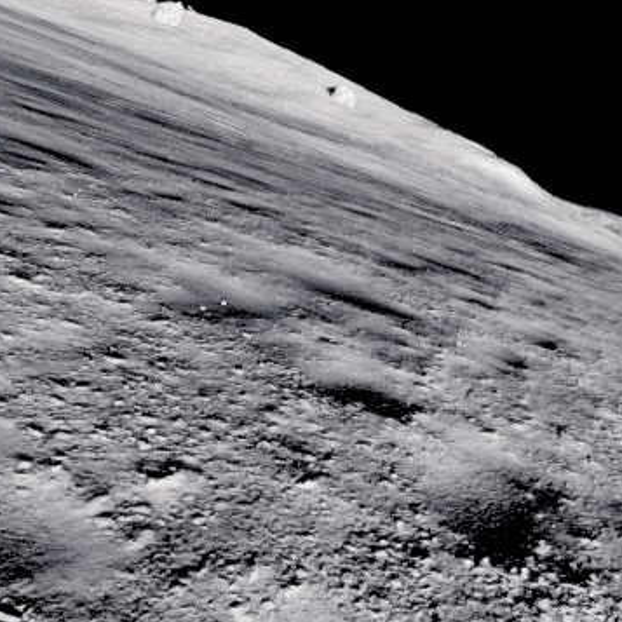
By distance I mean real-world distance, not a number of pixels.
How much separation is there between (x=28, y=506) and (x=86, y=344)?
1.11 meters

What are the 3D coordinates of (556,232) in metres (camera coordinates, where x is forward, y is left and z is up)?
(42.42, -19.34, 6.23)

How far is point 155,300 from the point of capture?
138 inches

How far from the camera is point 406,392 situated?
3.48 m

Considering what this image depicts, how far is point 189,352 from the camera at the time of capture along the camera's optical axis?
9.83 ft

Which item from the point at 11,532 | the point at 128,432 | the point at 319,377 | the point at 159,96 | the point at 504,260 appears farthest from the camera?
the point at 159,96

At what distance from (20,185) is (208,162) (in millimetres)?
5682

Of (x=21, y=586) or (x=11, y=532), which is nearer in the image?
(x=21, y=586)

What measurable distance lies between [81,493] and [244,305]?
221cm

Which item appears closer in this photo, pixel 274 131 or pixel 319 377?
pixel 319 377

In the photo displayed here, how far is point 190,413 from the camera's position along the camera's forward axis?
8.11ft

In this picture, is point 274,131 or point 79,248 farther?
point 274,131

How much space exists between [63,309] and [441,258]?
726cm

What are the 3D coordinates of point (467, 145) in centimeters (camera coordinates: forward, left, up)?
(7597, -2208, 2330)

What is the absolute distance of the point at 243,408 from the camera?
266 cm

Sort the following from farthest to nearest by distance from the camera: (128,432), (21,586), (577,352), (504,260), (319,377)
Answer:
(504,260), (577,352), (319,377), (128,432), (21,586)

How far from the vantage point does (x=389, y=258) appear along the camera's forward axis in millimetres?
7581

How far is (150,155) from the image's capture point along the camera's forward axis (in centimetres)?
862

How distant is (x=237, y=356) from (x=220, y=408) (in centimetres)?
60

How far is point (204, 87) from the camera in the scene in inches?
1786

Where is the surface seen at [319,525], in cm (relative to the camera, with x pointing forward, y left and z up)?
(207, -4, -78)

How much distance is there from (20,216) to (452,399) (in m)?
3.26

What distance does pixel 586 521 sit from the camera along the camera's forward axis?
2.74m
